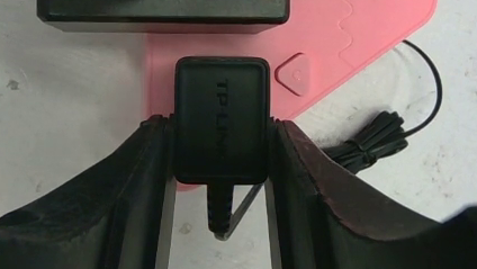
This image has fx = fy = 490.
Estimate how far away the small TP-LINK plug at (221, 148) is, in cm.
13.8
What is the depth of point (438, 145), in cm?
26.5
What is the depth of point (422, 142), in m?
0.261
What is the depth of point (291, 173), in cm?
9.7
